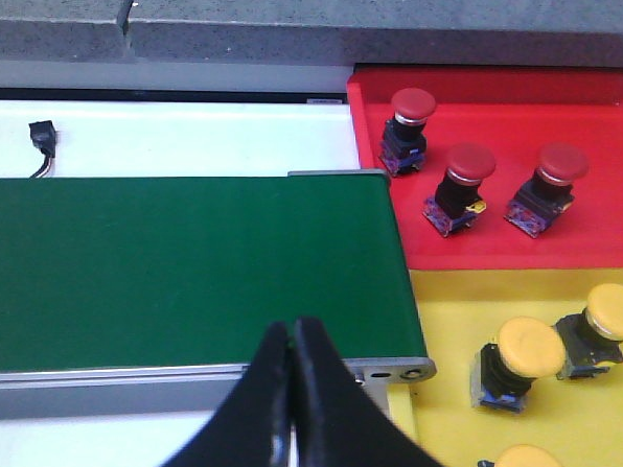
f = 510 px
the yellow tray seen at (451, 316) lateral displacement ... 11.8 centimetres right
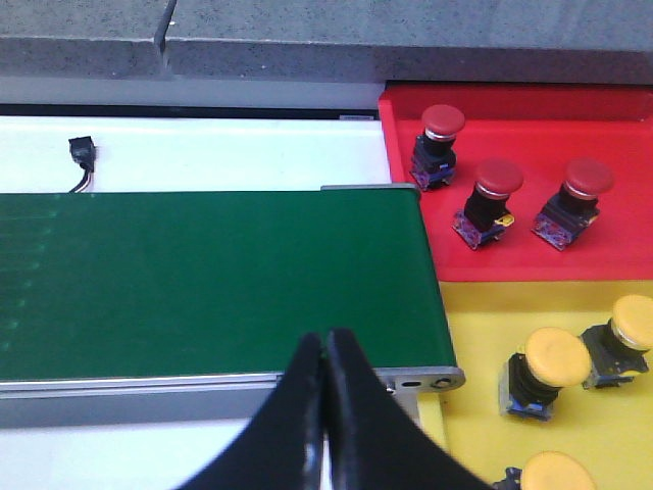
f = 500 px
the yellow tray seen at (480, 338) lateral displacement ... 11.6 centimetres right
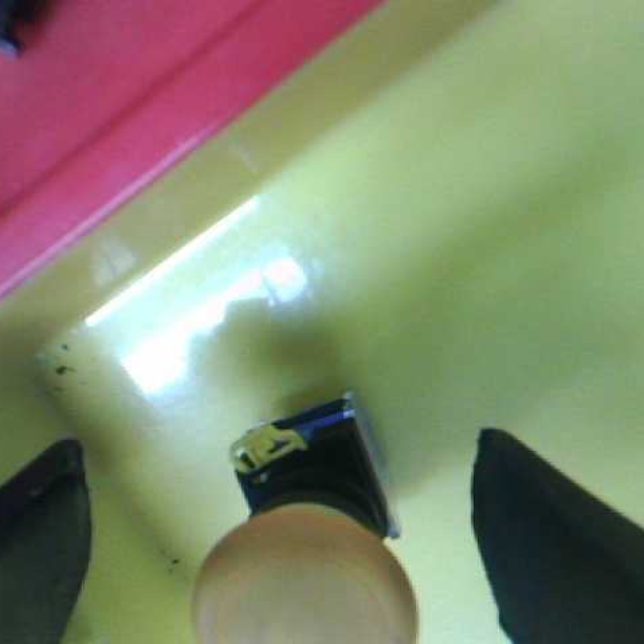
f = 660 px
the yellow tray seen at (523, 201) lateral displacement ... 6.0 centimetres right
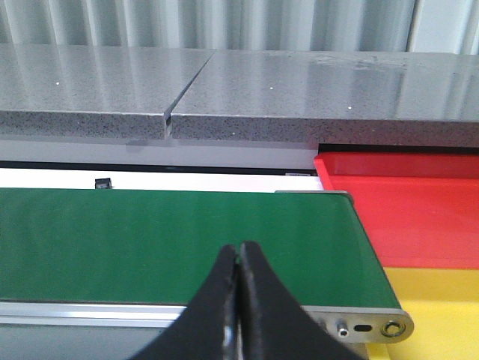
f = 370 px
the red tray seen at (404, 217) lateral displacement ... 20.2 centimetres right
